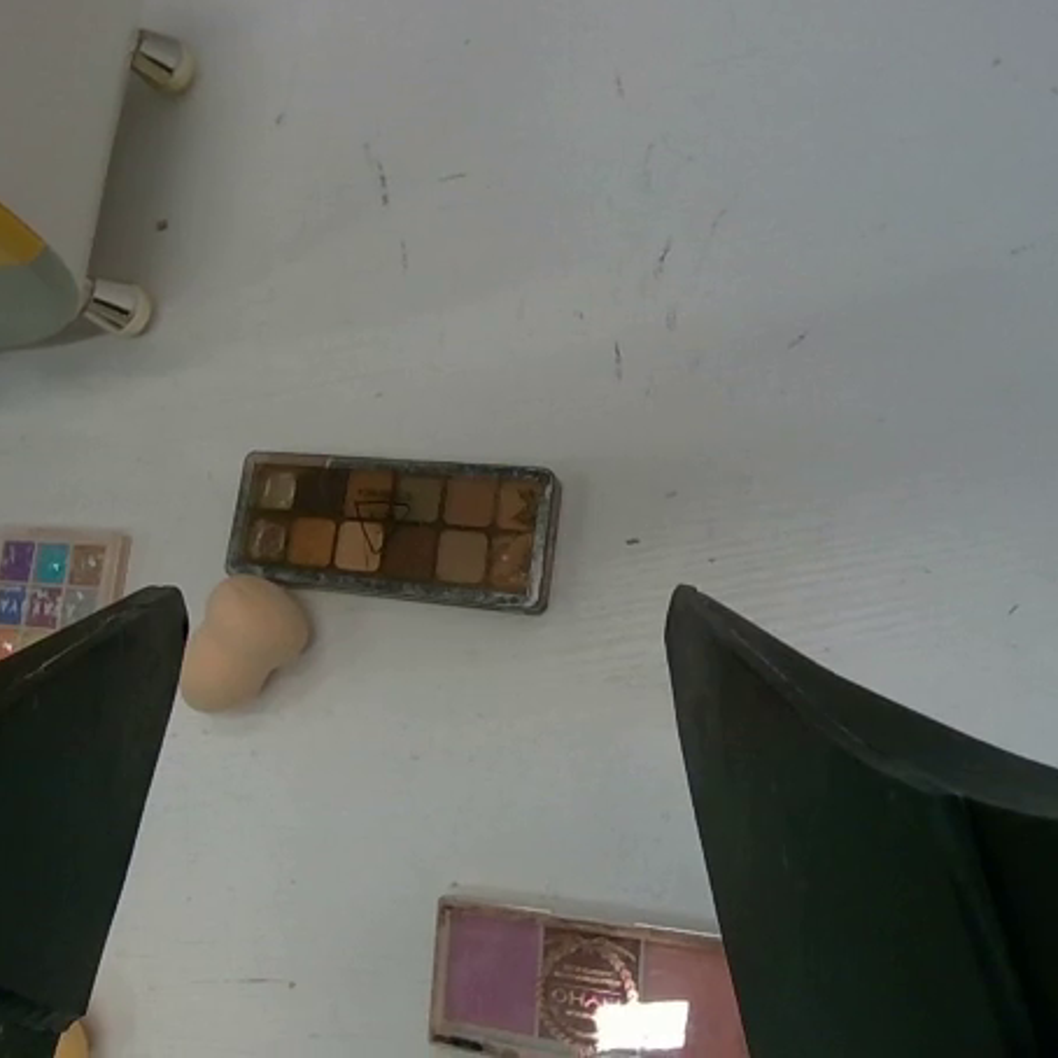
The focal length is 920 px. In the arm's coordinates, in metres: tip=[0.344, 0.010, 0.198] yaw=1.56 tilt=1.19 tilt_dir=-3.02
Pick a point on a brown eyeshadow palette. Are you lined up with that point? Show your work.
Brown eyeshadow palette: at (427, 532)
Going straight down, the gripper lands at: (613, 699)
Offset right in the picture ≈ -0.065 m
Offset up in the picture ≈ 0.062 m
Picture right, in the arm's axes = (cos(yaw), sin(yaw)) = (cos(1.56), sin(1.56)) = (0.011, 1.000)
Picture up, in the arm's axes = (-sin(yaw), cos(yaw)) = (-1.000, 0.011)
Move = offset right × picture right + offset up × picture up = -0.065 × (0.011, 1.000) + 0.062 × (-1.000, 0.011) = (-0.063, -0.064) m
Target = tip + move = (0.344, 0.010) + (-0.063, -0.064) = (0.281, -0.054) m
Length of the move = √((-0.063)² + (-0.064)²) = 0.090 m
Lined up (within 0.02 m)? 0.090 ≥ 0.02, so no
